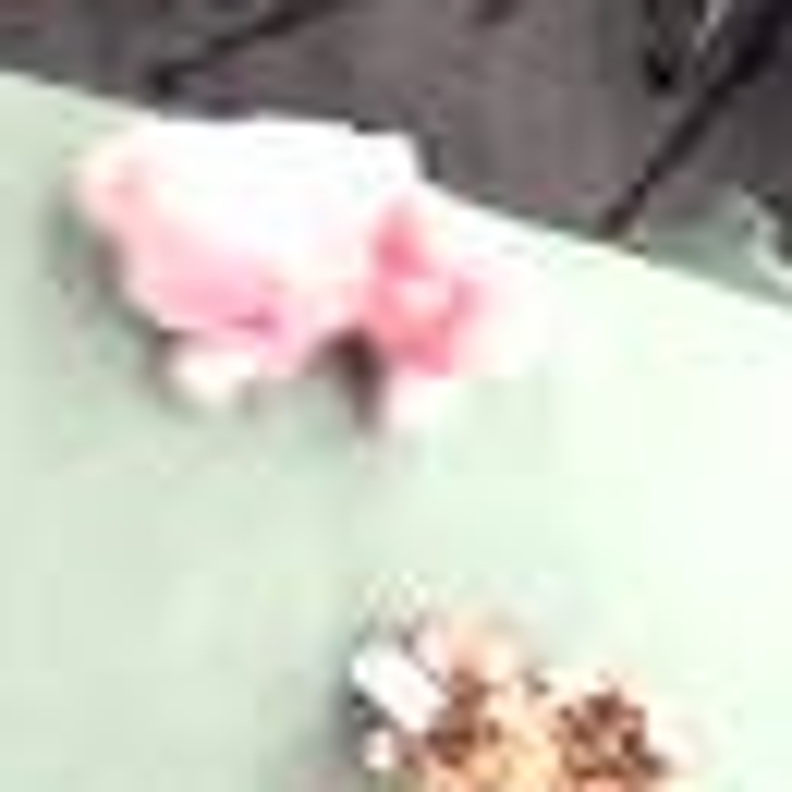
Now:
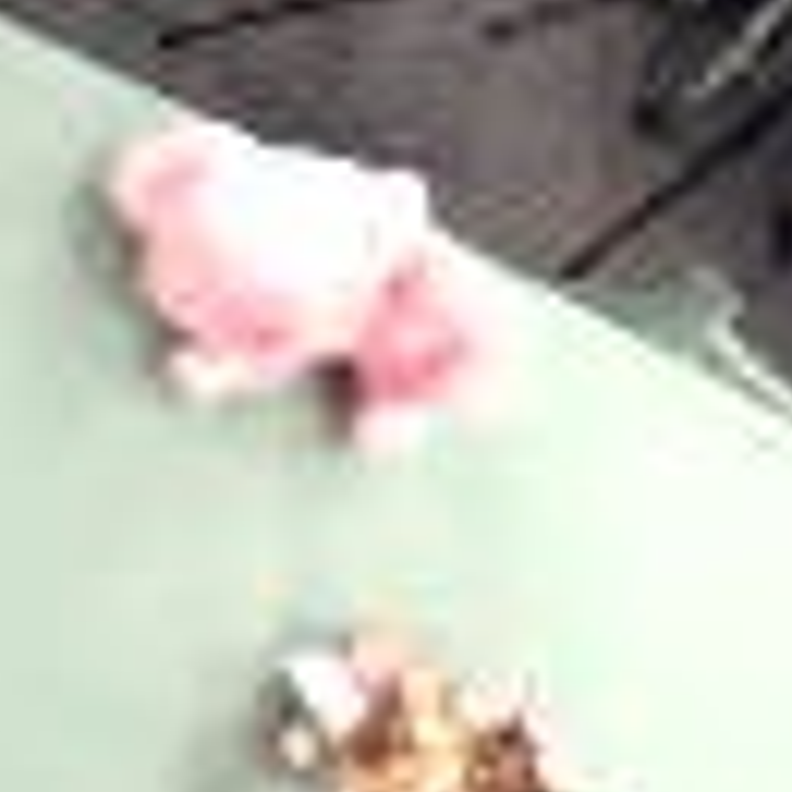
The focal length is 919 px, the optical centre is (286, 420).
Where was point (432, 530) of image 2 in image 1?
[483, 503]
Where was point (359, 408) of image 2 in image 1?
[380, 383]
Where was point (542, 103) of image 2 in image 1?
[546, 78]
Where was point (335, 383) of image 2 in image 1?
[350, 362]
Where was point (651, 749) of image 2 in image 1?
[758, 698]
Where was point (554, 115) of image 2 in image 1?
[561, 87]
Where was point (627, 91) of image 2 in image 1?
[628, 47]
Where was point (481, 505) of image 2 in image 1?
[536, 469]
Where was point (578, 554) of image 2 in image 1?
[651, 505]
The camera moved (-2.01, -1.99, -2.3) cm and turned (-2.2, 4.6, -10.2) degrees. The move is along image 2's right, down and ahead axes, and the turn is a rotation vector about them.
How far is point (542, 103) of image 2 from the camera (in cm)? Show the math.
In image 1: (546, 78)
Lens distortion: too large to triangulate
Depth by eye ≈ 155.6 cm
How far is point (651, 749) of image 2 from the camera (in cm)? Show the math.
In image 1: (758, 698)
Lens distortion: too large to triangulate
Depth by eye ≈ 57.0 cm
